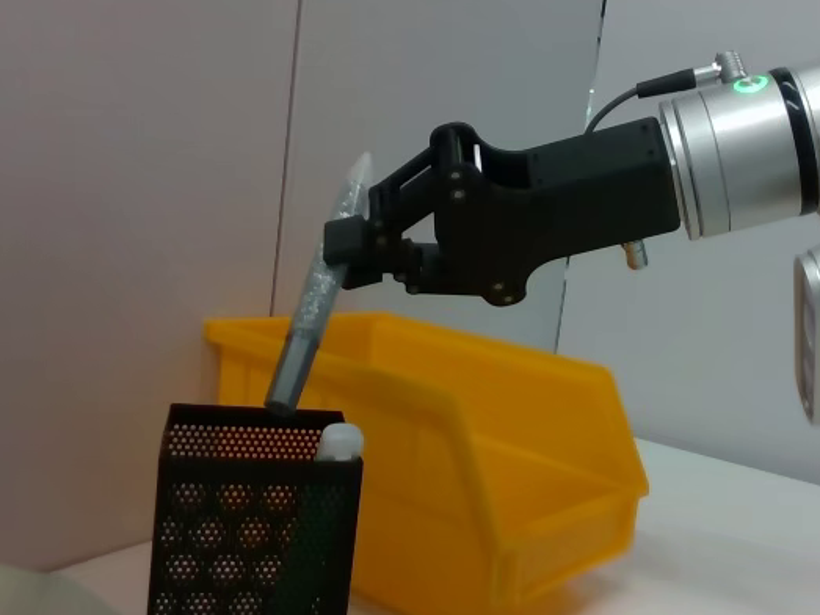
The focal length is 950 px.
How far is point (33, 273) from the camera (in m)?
0.444
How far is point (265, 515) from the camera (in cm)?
34.4
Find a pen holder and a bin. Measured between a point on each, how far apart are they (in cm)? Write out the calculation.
Pen holder: at (256, 516), depth ≈ 34.3 cm
Bin: at (504, 485), depth ≈ 56.9 cm
Offset in the image plane ≈ 9.7 cm
Depth offset = 56.9 - 34.3 = 22.6 cm
Total distance = sqrt(offset in the image plane^2 + depth offset^2) = sqrt(9.7^2 + 22.6^2) = 24.6 cm
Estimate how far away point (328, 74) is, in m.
0.587
